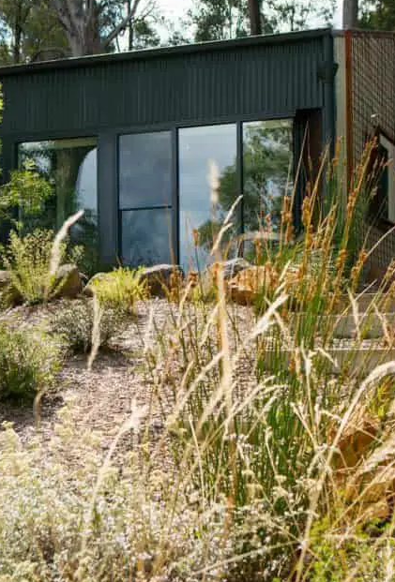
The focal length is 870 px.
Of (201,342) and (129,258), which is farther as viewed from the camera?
(129,258)

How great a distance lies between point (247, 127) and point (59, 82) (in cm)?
258

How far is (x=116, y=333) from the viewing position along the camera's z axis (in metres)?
5.90

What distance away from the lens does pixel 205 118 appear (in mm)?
10813

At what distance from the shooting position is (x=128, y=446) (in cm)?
388

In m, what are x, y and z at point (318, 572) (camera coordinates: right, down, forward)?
(0.28, 0.64, 1.94)

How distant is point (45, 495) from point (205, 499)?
489mm

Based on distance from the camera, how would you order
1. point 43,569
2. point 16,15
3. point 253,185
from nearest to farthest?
point 43,569, point 253,185, point 16,15

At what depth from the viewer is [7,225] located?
449 inches

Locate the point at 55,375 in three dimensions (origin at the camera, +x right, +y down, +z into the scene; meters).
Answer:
(-0.84, 0.50, 5.13)

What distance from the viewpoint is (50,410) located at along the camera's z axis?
4.61 m

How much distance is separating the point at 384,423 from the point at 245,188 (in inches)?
309

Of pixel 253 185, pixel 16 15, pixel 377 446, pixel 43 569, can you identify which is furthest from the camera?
pixel 16 15

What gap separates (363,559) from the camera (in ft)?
5.73

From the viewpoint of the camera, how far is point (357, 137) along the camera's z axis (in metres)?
10.6

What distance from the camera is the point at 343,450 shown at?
3.14 metres

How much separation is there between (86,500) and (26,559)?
25cm

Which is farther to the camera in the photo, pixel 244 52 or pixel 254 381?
pixel 244 52

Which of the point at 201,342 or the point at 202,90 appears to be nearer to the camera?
the point at 201,342

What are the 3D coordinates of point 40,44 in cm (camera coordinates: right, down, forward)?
(-368, -577, 2097)

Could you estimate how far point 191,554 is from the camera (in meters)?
2.41

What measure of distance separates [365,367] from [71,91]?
9.06 meters

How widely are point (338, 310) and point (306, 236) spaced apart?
646 mm
